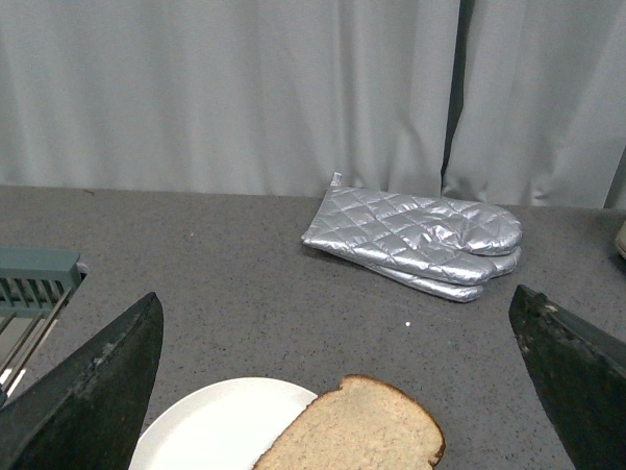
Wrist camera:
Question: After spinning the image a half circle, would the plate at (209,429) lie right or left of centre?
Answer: Right.

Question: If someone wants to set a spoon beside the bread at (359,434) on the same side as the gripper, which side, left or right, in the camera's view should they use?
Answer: Left.

